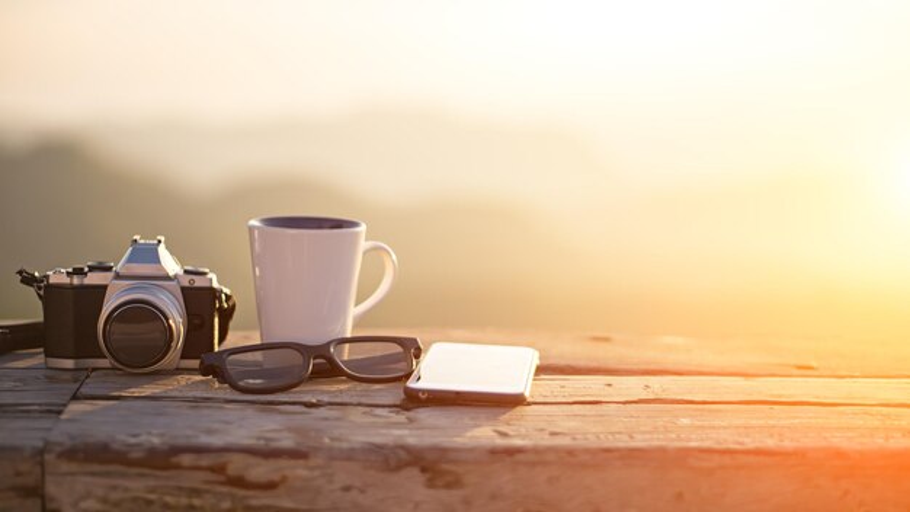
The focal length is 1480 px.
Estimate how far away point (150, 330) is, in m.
0.964
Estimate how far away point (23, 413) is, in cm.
88.8
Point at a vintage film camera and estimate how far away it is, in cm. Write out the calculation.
Location: (131, 312)
Edges: (44, 314), (234, 307)
Apparent size = sqrt((234 - 44)^2 + (314 - 307)^2) = 190 px
Real size ≈ 12.7 cm
Depth = focal length * real size / apparent size = 1480 * 12.7 / 190 = 98.9 cm
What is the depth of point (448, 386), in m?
0.929
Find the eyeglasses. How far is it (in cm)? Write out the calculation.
Location: (301, 362)
Edges: (199, 371), (420, 354)
Apparent size = sqrt((420 - 199)^2 + (371 - 354)^2) = 222 px
Real size ≈ 14.6 cm
Depth = focal length * real size / apparent size = 1480 * 14.6 / 222 = 97.3 cm
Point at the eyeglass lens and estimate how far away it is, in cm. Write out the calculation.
Location: (266, 368)
Edges: (227, 370), (305, 365)
Apparent size = sqrt((305 - 227)^2 + (370 - 365)^2) = 78 px
Real size ≈ 5.1 cm
Depth = focal length * real size / apparent size = 1480 * 5.1 / 78 = 96.8 cm
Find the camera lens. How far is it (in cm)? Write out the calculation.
Location: (143, 328)
Edges: (128, 285), (156, 368)
Apparent size = sqrt((156 - 128)^2 + (368 - 285)^2) = 88 px
Real size ≈ 5.7 cm
Depth = focal length * real size / apparent size = 1480 * 5.7 / 88 = 95.9 cm
